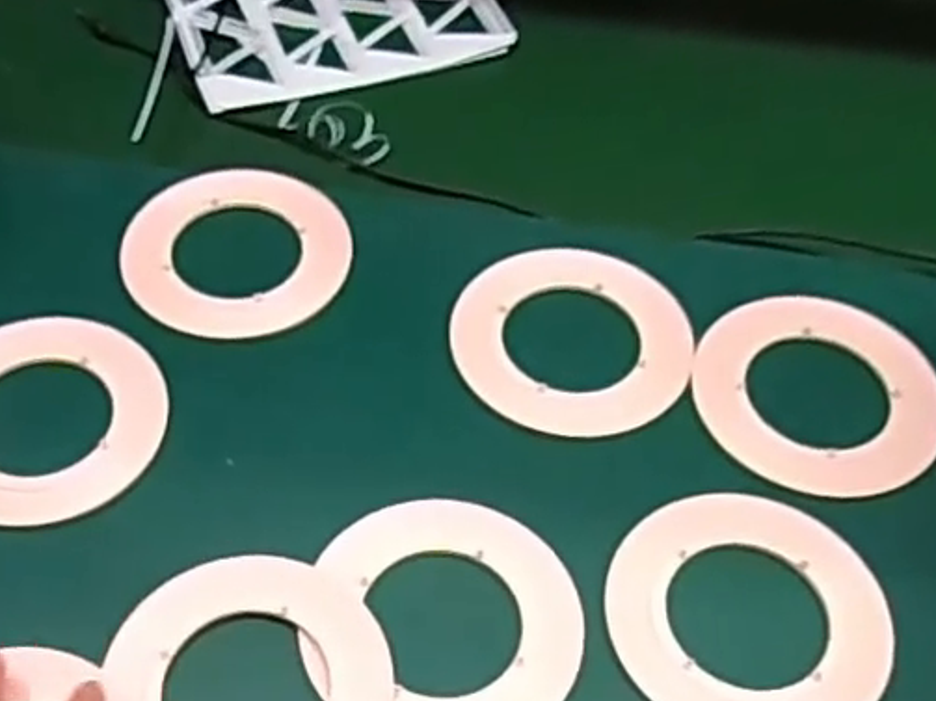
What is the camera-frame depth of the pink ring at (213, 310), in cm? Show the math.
Edge pixels: (118, 257), (353, 257)
Real span across the line of sight ≈ 10.7 cm
Apparent span = 353 - 118 = 235 px
Focal length ≈ 1170 px
Depth = focal length * real span / apparent span = 1170 * 10.7 / 235 = 53.3 cm
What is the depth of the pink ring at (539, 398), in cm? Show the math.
Edge pixels: (449, 343), (694, 343)
Real span across the line of sight ≈ 10.5 cm
Apparent span = 694 - 449 = 245 px
Depth = focal length * real span / apparent span = 1170 * 10.5 / 245 = 50.1 cm
